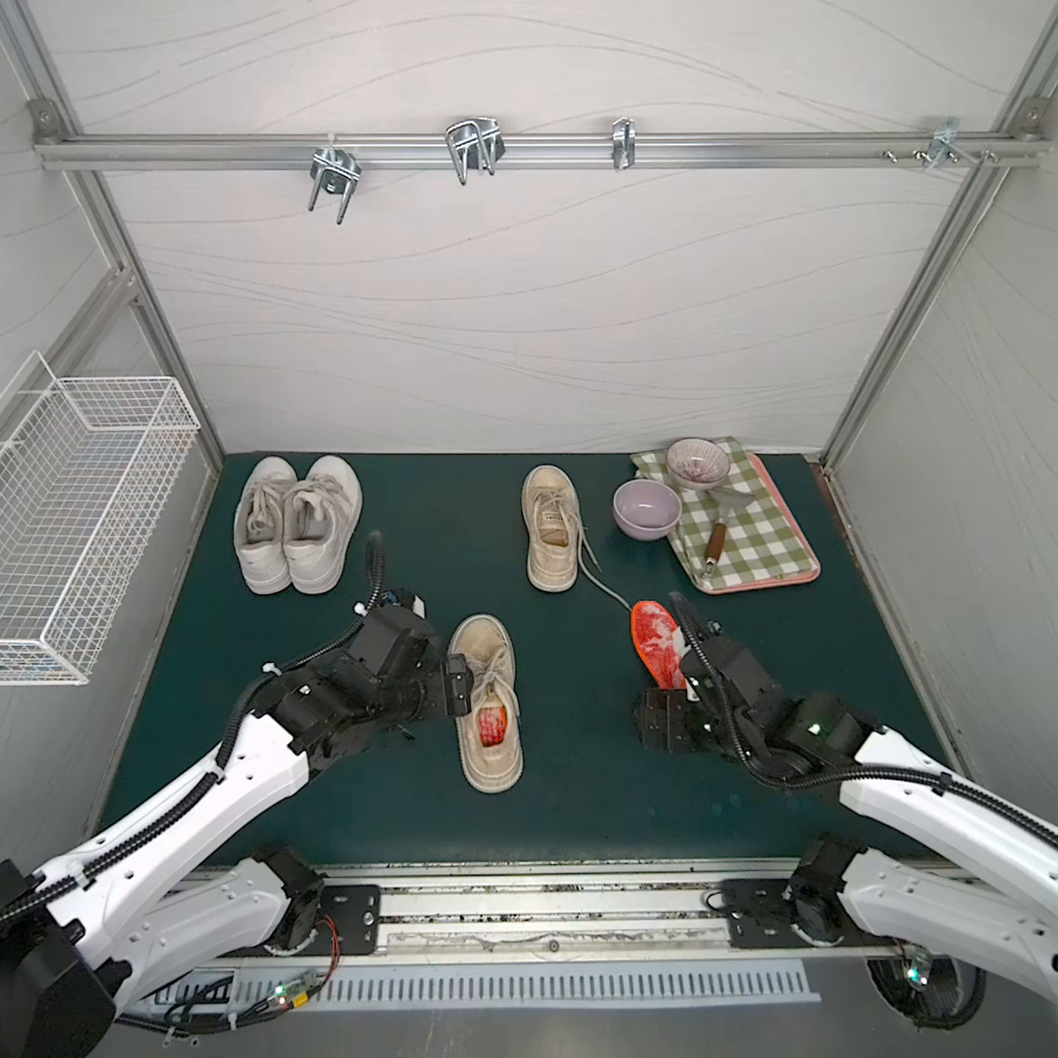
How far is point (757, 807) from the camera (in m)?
0.83
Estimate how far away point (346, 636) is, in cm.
60.8
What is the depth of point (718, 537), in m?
1.09
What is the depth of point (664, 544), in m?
1.10
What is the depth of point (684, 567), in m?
1.06
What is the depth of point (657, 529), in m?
1.05
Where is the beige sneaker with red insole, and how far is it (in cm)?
(549, 494), 107.9 cm
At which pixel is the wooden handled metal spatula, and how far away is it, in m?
(728, 502), 1.136 m
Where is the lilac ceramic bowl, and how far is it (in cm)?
(644, 509), 112.5 cm
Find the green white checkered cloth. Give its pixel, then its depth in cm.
(747, 547), 109.9 cm
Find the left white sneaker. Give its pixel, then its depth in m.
(259, 528), 1.040 m
